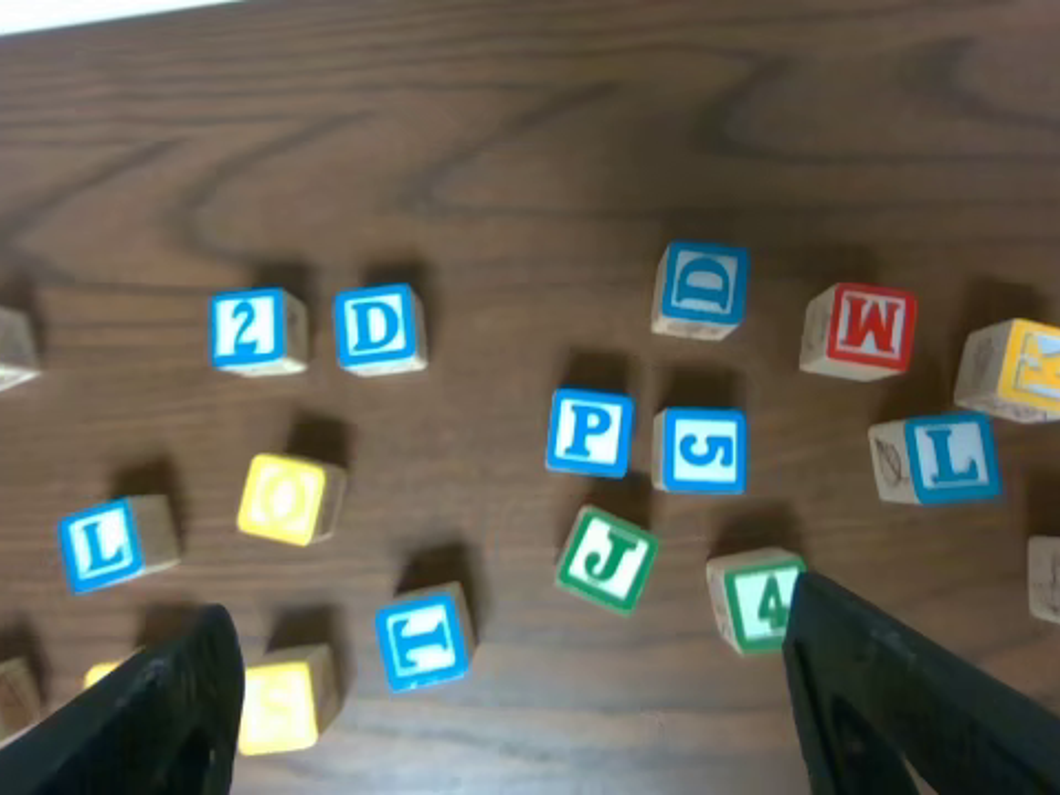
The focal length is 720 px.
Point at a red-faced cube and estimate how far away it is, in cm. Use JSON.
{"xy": [860, 319], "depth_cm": 26.5}
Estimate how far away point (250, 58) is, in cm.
33.4
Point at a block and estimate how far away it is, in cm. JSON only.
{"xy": [1025, 361], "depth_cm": 25.9}
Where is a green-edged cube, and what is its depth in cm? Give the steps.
Position in the image: (610, 555)
Edge pixels: (568, 544), (648, 576)
Apparent span = √((648 − 568)² + (576 − 544)²) = 86 px
True span ≈ 3.1 cm
Distance from the camera = focal length × true span / apparent span = 720 × 3.1 / 86 = 26.0 cm
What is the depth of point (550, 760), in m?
0.286
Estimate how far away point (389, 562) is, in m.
0.301
